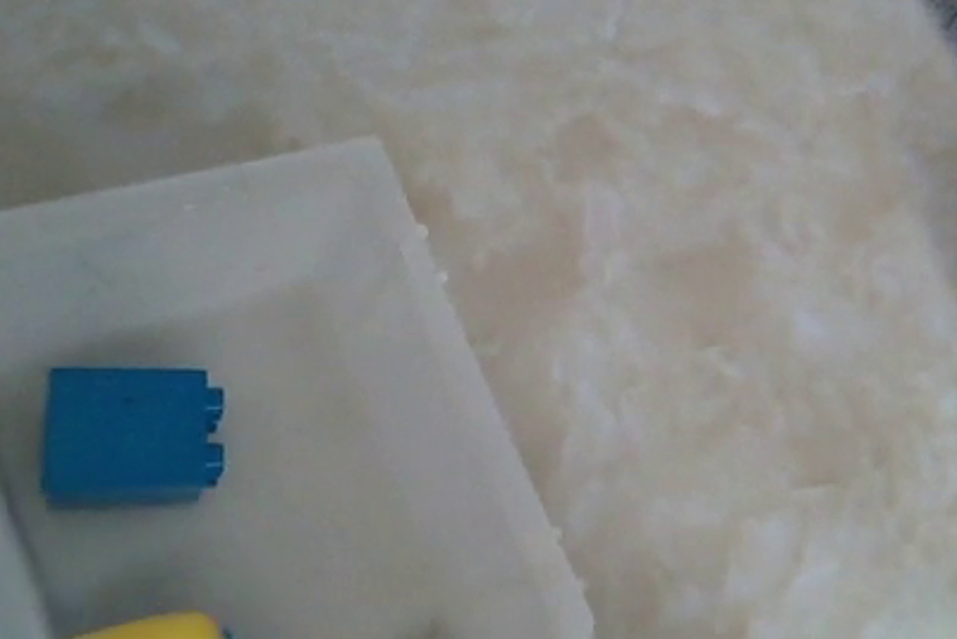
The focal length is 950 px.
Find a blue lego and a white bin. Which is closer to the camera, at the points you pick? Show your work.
Blue lego: pixel (127, 431), depth ≈ 24.4 cm
White bin: pixel (372, 546), depth ≈ 29.3 cm
Compare the depths: 24.4 < 29.3
Closer to the camera: blue lego
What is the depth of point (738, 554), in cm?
35.4
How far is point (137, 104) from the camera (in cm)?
30.8
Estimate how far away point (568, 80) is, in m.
0.39
